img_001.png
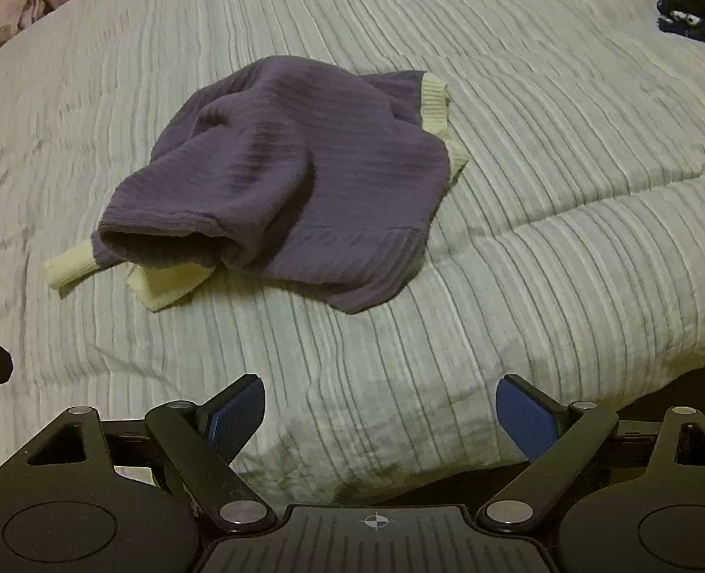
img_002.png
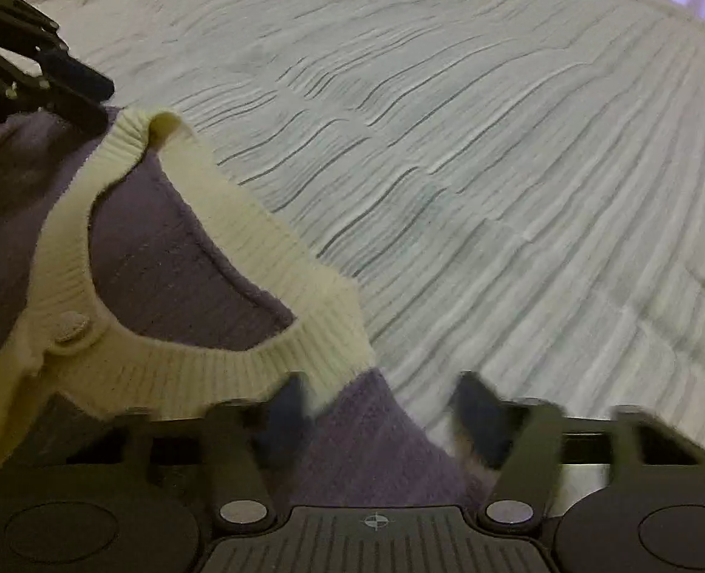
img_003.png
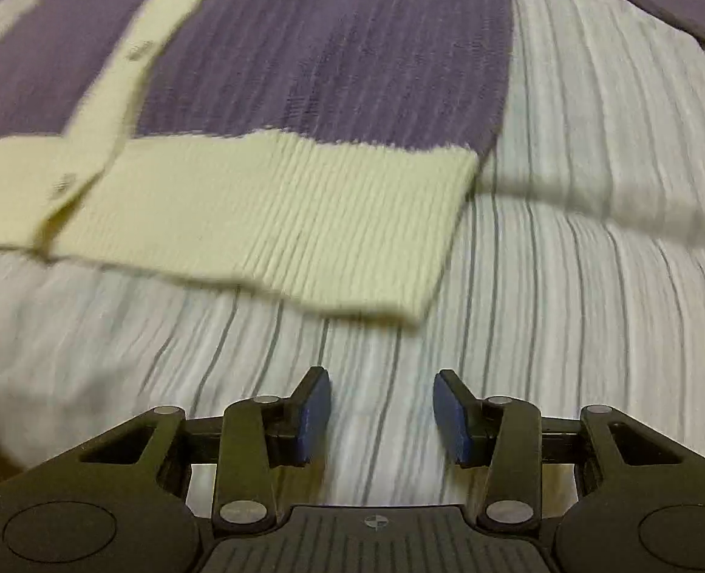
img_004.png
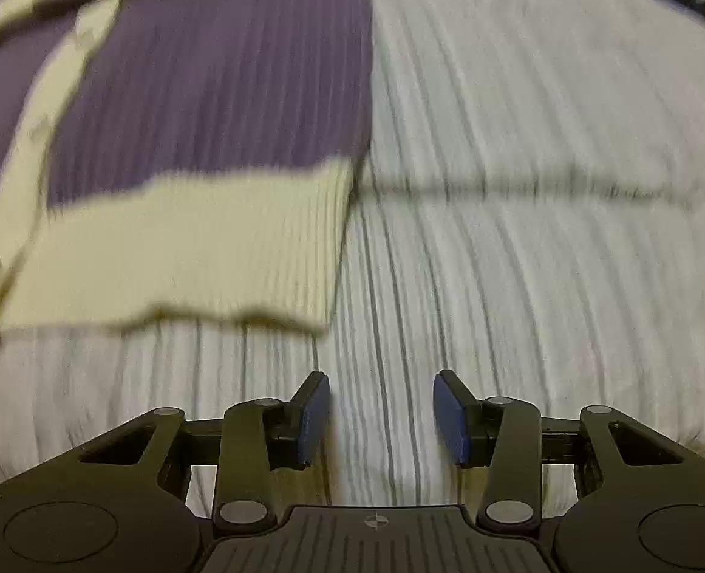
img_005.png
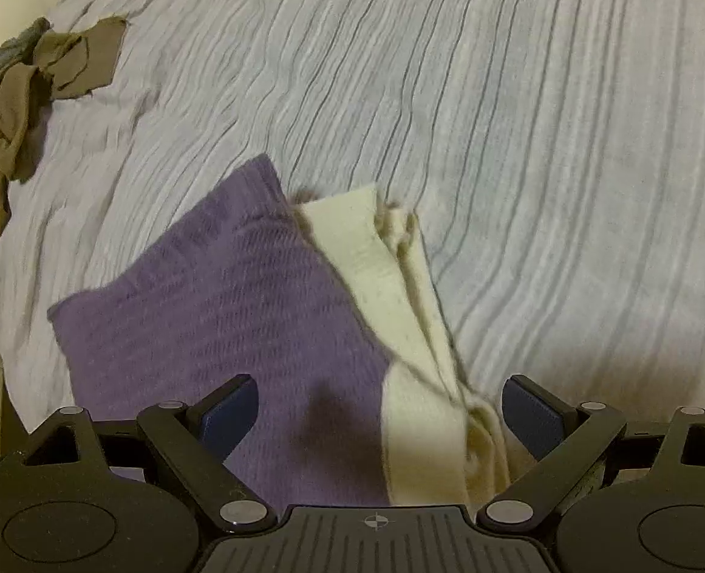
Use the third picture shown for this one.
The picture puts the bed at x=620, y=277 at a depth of 0.169 meters.
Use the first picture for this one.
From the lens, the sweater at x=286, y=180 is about 0.420 meters away.
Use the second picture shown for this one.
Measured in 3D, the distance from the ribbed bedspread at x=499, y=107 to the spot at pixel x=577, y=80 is 0.106 meters.
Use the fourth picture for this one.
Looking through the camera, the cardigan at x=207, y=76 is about 0.242 meters away.
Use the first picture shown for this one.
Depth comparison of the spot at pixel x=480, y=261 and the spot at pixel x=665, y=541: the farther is the spot at pixel x=480, y=261.
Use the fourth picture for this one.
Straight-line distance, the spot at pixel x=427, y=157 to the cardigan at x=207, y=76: 0.141 meters.
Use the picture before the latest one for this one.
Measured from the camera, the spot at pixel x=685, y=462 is 0.060 meters away.
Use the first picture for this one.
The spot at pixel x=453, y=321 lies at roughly 0.380 meters from the camera.
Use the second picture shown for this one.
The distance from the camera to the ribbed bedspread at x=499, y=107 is 0.274 meters.
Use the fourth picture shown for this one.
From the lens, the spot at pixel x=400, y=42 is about 0.258 meters away.
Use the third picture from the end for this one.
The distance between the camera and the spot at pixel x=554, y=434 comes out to 0.088 meters.
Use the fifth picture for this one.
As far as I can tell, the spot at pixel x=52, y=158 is 0.505 meters from the camera.
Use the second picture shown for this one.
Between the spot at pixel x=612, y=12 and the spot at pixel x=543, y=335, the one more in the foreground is the spot at pixel x=543, y=335.
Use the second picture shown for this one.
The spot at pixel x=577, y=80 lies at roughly 0.311 meters from the camera.
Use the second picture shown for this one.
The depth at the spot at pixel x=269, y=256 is 0.162 meters.
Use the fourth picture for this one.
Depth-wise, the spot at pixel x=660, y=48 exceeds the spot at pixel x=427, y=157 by 0.049 meters.
